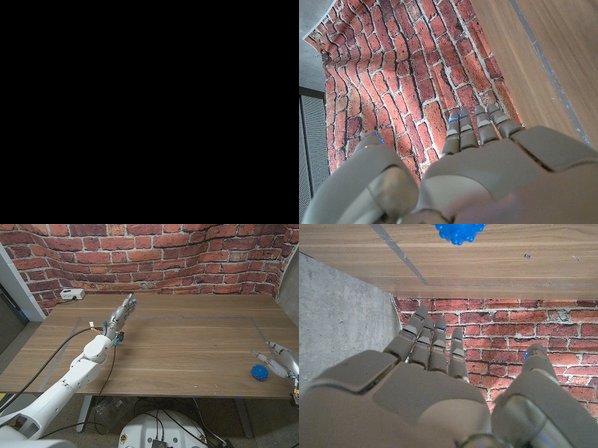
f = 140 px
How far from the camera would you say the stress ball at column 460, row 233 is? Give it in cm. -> 12.8
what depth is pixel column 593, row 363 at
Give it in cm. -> 67.2
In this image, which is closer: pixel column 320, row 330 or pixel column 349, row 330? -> pixel column 320, row 330
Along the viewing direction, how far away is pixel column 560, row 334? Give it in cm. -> 69.7
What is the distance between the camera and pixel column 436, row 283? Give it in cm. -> 49.8
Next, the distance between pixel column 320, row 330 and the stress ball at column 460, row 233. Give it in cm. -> 41.3
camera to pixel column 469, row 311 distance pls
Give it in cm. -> 79.1
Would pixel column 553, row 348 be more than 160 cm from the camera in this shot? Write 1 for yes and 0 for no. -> 0
